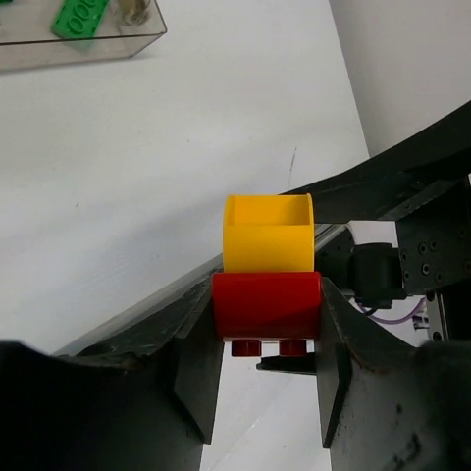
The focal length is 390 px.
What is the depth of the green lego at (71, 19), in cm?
35.6
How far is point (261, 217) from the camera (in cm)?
14.1
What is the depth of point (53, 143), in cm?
33.4
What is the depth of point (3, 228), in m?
0.304
